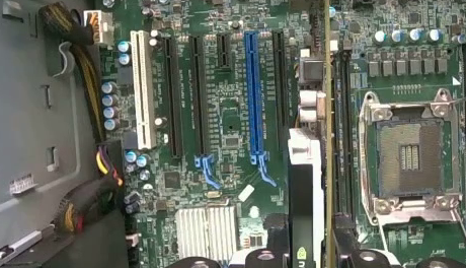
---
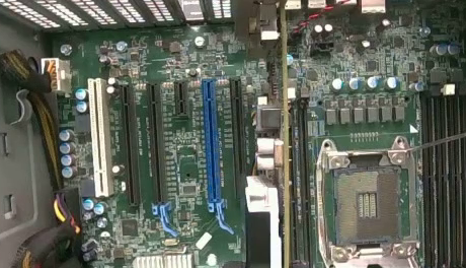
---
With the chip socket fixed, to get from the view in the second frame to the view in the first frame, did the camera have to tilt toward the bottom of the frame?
Yes.
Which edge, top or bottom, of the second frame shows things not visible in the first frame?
Top.
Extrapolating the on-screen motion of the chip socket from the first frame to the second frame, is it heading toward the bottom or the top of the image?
The bottom.
